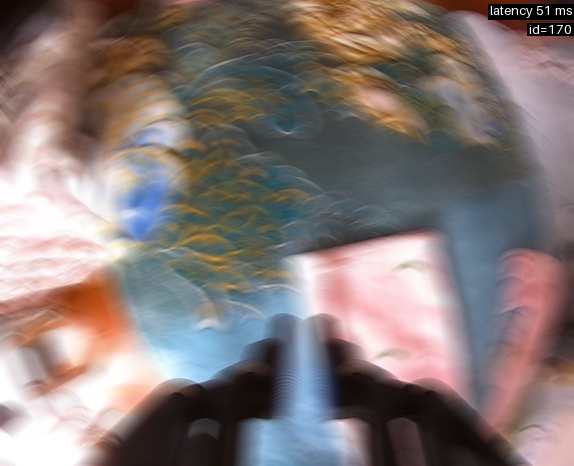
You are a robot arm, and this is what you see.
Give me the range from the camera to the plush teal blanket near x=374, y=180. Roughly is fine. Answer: 244 mm
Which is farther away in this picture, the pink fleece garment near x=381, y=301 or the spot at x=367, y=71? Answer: the spot at x=367, y=71
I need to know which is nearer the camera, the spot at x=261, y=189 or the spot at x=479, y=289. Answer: the spot at x=261, y=189
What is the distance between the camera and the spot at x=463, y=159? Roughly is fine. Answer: 277 mm
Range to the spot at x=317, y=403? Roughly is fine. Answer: 211 mm
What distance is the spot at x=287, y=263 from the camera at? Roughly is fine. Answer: 219 mm
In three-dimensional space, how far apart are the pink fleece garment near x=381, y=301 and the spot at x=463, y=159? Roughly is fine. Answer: 259 mm
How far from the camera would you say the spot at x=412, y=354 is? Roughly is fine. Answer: 210 mm
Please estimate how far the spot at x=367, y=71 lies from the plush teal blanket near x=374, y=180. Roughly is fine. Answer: 167 mm
